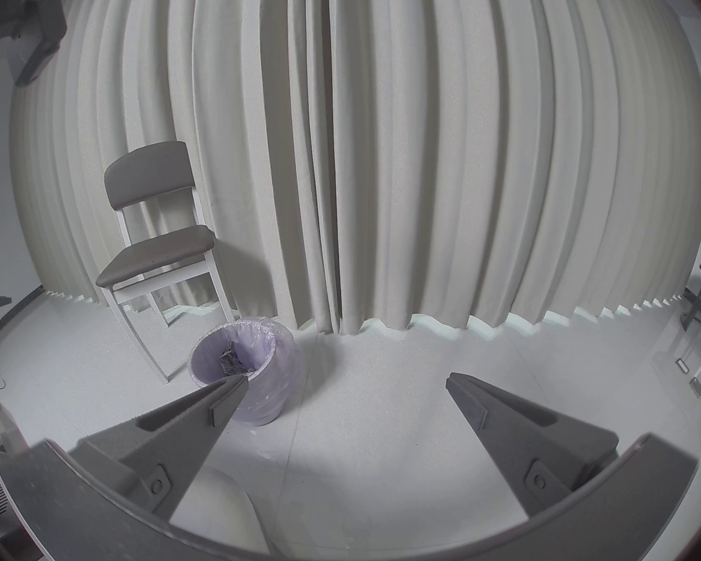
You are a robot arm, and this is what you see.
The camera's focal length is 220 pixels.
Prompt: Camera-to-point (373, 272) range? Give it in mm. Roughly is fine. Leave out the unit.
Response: 797

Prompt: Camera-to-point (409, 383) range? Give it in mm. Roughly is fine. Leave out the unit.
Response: 666

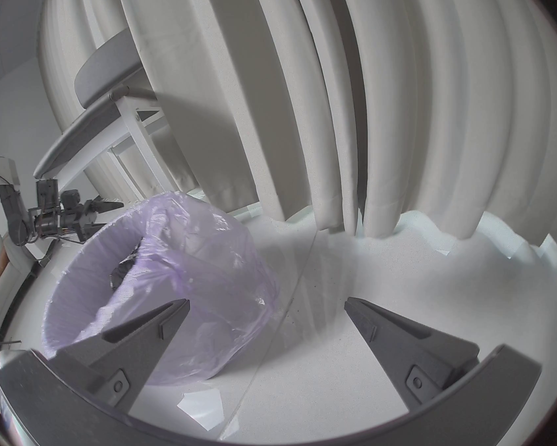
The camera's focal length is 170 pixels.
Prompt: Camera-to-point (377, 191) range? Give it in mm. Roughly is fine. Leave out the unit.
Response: 256

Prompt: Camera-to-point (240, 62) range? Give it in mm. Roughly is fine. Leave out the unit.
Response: 209

